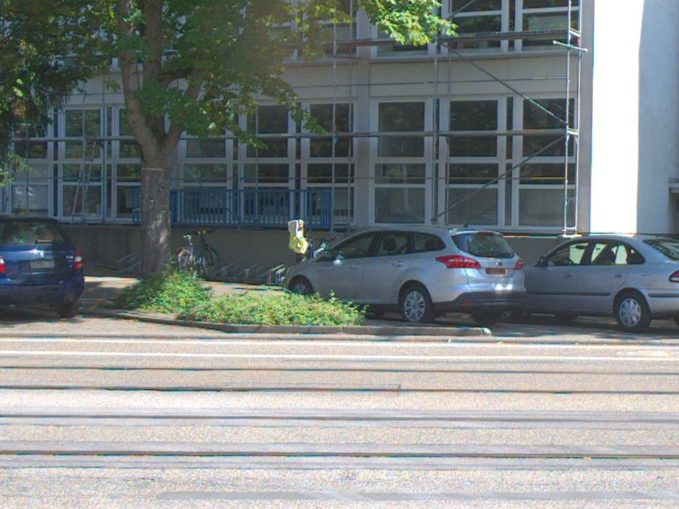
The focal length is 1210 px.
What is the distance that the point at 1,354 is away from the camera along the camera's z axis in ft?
46.9

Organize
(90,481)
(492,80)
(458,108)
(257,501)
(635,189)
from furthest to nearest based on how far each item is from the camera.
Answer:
(458,108)
(635,189)
(492,80)
(90,481)
(257,501)

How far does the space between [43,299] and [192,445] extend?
406 inches

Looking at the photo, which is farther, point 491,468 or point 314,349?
point 314,349

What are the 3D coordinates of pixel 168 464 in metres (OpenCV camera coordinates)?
(-1.08, 1.28, 7.89)

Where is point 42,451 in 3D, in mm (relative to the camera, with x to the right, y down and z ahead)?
(-1918, 1228, 8202)

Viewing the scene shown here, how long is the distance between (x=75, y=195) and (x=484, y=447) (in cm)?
2498

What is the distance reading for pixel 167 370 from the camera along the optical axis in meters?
12.5

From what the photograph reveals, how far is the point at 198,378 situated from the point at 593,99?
16039 millimetres

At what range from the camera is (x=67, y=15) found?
21.9 metres

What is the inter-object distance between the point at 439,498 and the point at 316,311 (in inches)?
403

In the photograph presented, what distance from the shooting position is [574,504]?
664 centimetres

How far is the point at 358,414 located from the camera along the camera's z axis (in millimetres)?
9732

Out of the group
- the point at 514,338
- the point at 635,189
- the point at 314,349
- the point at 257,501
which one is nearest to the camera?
the point at 257,501

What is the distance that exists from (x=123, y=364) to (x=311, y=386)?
2.74m

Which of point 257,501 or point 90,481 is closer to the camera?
point 257,501

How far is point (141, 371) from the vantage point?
41.1 feet

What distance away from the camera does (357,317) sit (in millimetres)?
17316

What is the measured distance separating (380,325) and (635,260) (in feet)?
14.6

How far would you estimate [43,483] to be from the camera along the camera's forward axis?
24.6 ft

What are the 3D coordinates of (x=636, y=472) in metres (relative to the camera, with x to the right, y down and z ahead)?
(1.88, 1.32, 7.49)

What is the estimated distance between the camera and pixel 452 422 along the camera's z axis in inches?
365

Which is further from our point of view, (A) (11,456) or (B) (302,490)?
(A) (11,456)
